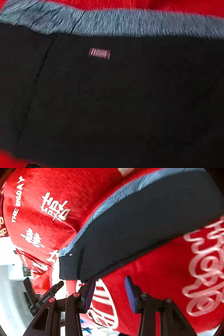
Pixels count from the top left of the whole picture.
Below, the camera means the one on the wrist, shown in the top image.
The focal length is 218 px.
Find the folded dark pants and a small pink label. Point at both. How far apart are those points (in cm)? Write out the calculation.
Folded dark pants: at (158, 104), depth ~ 21.4 cm
Small pink label: at (99, 53), depth ~ 22.4 cm
Offset across the image ~ 8.1 cm
Depth offset = 22.4 - 21.4 = 1.0 cm
Total distance = sqrt(offset across the image**2 + depth offset**2) = sqrt(8.1**2 + 1.0**2) = 8.2 cm
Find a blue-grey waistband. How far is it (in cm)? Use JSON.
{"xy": [158, 20], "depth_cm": 23.2}
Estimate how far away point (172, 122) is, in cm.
20.8
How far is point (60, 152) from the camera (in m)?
0.197
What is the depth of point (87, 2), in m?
0.261
